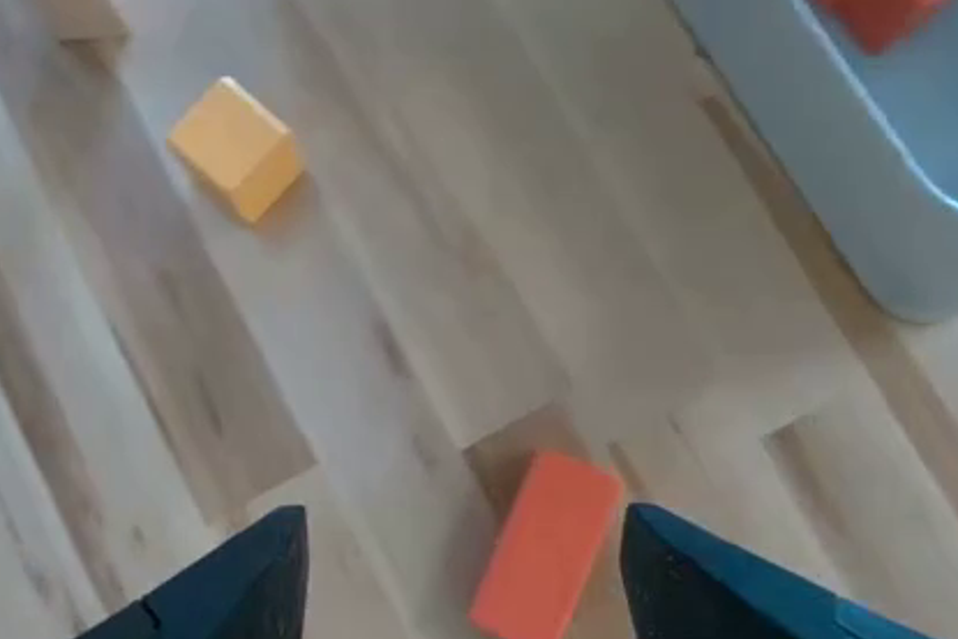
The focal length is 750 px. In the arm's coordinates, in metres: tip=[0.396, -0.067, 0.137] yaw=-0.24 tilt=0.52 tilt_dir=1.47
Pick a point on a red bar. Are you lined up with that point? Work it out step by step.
Red bar: pixel (545, 547)
Where the gripper would land: (469, 529)
Error right in the picture ≈ 0.024 m
Error up in the picture ≈ -0.005 m
Picture right, in the arm's axes = (cos(yaw), sin(yaw)) = (cos(-0.24), sin(-0.24)) = (0.971, -0.238)
Picture up, in the arm's axes = (-sin(yaw), cos(yaw)) = (0.238, 0.971)
Move = error right * picture right + error up * picture up = 0.024 * (0.971, -0.238) + (-0.005) * (0.238, 0.971) = (0.022, -0.011) m
Target = tip + move = (0.396, -0.067) + (0.022, -0.011) = (0.418, -0.078) m
Length of the move = sqrt(0.022^2 + (-0.011)^2) = 0.025 m
Lined up (within 0.02 m)? 0.025 >= 0.02, so no
